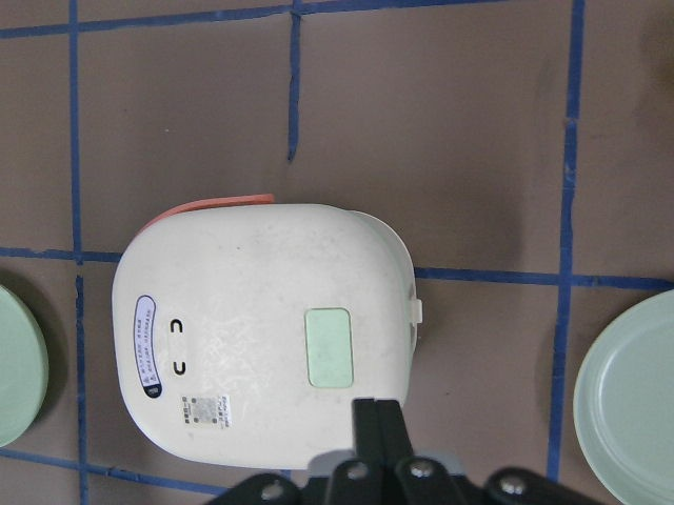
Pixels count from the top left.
depth from camera for the spot at pixel (x=48, y=94)
A. 24.5 centimetres
B. 52.0 centimetres
B
I'd like to know which is nearer the camera: the spot at pixel (x=622, y=383) or the spot at pixel (x=301, y=459).
A. the spot at pixel (x=622, y=383)
B. the spot at pixel (x=301, y=459)
B
Camera distance of the spot at pixel (x=229, y=217)?
A. 18.5 centimetres
B. 29.1 centimetres
C. 45.9 centimetres
D. 72.4 centimetres
B
Estimate the distance between the camera and the spot at pixel (x=536, y=352).
A. 87.3 centimetres
B. 42.5 centimetres
C. 20.7 centimetres
D. 179.1 centimetres
B
How much distance separates the camera from the spot at pixel (x=568, y=396)?
A. 27.7 centimetres
B. 42.2 centimetres
B
What's the 3D distance the spot at pixel (x=48, y=94) to the spot at pixel (x=536, y=352)?
A. 55.8 centimetres
B. 26.7 centimetres
C. 6.1 centimetres
D. 12.8 centimetres
A
What's the camera's distance to the spot at pixel (x=637, y=106)?
A. 20.2 centimetres
B. 76.4 centimetres
C. 39.3 centimetres
D. 148.7 centimetres
C
